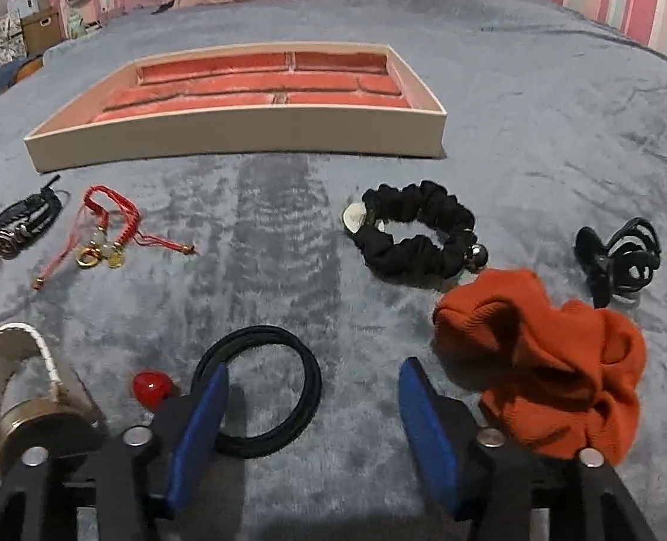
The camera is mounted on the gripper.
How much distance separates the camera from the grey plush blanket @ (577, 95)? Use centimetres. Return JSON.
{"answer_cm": 35.7}

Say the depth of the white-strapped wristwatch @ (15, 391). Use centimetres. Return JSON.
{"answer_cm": 11.0}

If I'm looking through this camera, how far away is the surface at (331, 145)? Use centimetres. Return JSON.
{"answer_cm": 23.8}

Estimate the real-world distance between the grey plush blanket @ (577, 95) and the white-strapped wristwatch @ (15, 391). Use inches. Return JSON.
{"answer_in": 23.4}

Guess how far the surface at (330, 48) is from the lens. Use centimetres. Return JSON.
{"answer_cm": 38.8}

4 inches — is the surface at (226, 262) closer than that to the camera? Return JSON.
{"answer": false}

